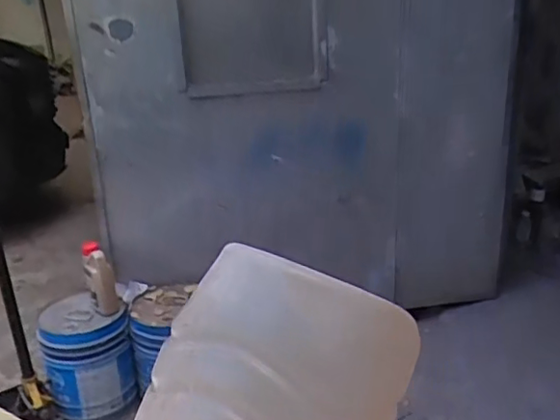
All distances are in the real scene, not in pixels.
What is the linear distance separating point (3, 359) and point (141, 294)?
29.29 inches

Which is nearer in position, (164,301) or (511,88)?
(164,301)

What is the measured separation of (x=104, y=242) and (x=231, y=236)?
40.9cm

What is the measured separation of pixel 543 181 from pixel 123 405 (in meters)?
2.006

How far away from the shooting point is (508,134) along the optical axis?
2.392 m

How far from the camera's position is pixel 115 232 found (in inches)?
83.14

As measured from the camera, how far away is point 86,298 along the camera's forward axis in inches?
73.06

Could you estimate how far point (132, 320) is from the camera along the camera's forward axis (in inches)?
72.16

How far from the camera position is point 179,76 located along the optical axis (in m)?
1.682

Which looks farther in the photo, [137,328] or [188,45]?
[137,328]

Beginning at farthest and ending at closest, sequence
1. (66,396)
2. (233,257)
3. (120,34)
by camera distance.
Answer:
(66,396), (120,34), (233,257)

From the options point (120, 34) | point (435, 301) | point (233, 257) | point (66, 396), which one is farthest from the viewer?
point (435, 301)

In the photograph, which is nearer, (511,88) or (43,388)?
(43,388)

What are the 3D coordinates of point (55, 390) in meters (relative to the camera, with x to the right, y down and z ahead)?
(-0.667, 0.537, 1.795)

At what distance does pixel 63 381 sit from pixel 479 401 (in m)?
1.262

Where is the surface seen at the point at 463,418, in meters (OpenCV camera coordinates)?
(0.543, 0.618, 1.754)

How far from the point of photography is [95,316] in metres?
1.790

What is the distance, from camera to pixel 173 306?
1864 millimetres

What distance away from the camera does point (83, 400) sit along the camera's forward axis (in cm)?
182.0

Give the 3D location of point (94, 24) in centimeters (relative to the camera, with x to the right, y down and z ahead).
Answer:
(-49.9, -50.1, 162.7)

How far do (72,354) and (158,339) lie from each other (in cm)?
24.8

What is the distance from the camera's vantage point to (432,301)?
7.339ft

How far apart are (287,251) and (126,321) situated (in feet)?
2.050
